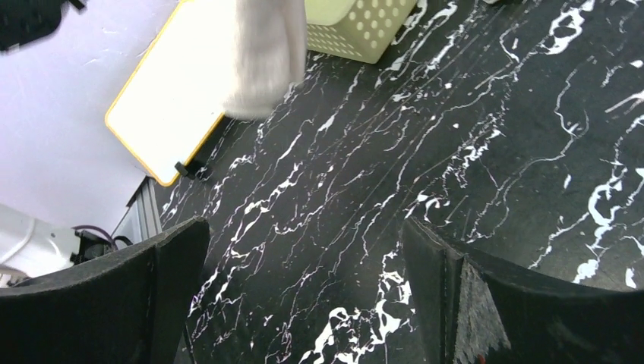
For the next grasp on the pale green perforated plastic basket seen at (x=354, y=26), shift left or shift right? right
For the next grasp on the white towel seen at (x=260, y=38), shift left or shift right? left
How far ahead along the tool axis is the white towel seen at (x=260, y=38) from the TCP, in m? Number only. 0.121
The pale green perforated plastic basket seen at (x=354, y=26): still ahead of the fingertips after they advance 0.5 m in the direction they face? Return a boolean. false
